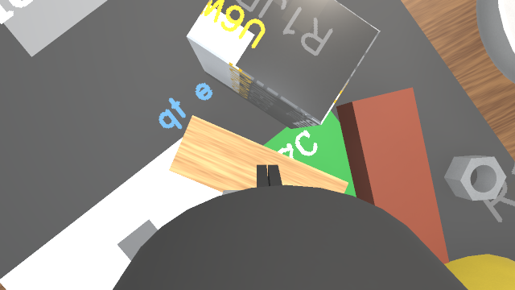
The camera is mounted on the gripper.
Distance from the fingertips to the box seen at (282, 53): 62 millimeters.
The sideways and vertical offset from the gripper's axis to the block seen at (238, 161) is 14 millimeters to the left and 8 millimeters up.
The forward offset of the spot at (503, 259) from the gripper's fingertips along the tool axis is 23 millimeters.
